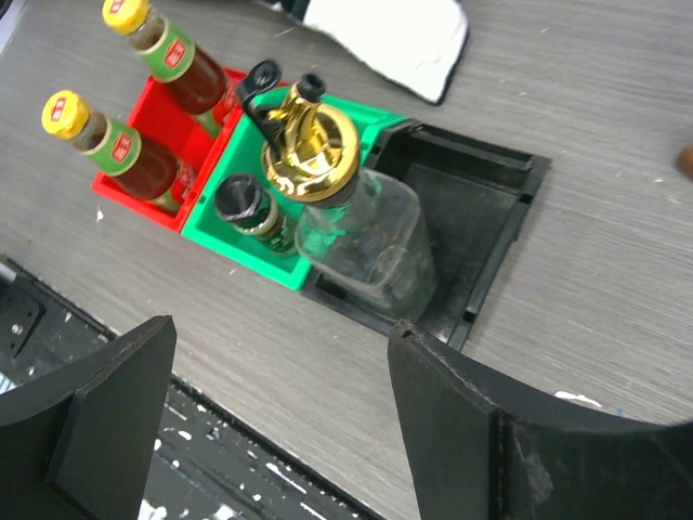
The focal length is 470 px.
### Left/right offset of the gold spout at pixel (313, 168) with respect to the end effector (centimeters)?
Right: 1.2 centimeters.

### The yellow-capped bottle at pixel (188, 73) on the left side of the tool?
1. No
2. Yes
2. Yes

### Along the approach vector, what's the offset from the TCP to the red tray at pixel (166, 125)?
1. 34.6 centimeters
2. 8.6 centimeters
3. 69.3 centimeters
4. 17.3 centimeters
1. 34.6 centimeters

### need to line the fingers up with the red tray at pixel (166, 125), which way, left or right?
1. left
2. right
1. left

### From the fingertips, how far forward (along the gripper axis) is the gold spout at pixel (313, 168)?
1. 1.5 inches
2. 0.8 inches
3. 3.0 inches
1. 1.5 inches

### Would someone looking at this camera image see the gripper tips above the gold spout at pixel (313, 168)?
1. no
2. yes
1. no

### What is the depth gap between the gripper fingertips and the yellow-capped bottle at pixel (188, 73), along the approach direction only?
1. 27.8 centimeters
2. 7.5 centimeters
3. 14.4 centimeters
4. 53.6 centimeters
1. 27.8 centimeters

